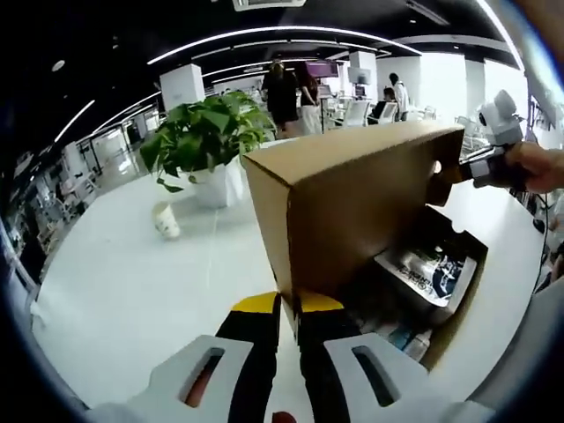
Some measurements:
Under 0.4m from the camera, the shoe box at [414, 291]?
yes
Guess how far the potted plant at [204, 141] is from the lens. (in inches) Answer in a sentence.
In this image, the depth of the potted plant at [204, 141] is roughly 13.9in.
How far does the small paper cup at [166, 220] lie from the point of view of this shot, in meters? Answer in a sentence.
The distance from the camera to the small paper cup at [166, 220] is 0.377m.
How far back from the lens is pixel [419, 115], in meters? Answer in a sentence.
Pixel [419, 115] lies at roughly 3.450m from the camera.
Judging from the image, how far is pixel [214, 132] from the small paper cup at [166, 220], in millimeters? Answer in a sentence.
The distance of pixel [214, 132] from the small paper cup at [166, 220] is about 236mm.
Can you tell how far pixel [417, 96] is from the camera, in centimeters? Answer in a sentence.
Relative to the camera, pixel [417, 96] sits at a depth of 368.7cm.
